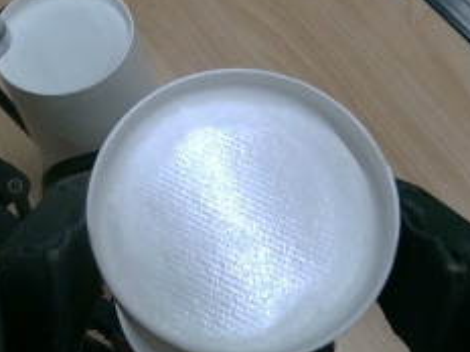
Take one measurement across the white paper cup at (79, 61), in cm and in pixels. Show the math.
Real span ≈ 5.1 cm
Endpoints: (11, 94), (136, 34)
Span in the image = √((136 - 11)² + (94 - 34)²) = 139 px
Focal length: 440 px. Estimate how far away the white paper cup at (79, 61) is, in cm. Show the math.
Depth = focal length × real span / span in the image = 440 × 5.1 / 139 = 16.1 cm
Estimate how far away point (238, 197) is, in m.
0.083
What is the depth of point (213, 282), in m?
0.077
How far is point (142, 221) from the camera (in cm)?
8.1
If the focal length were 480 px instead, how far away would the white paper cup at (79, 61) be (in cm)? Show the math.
Depth = focal length × real span / span in the image = 480 × 5.1 / 139 = 17.6 cm
